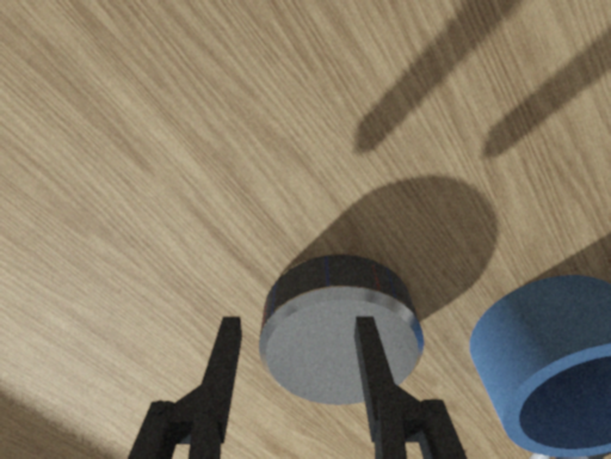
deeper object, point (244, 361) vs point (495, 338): Point (244, 361)
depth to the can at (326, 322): 18.3 cm
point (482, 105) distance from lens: 16.6 cm
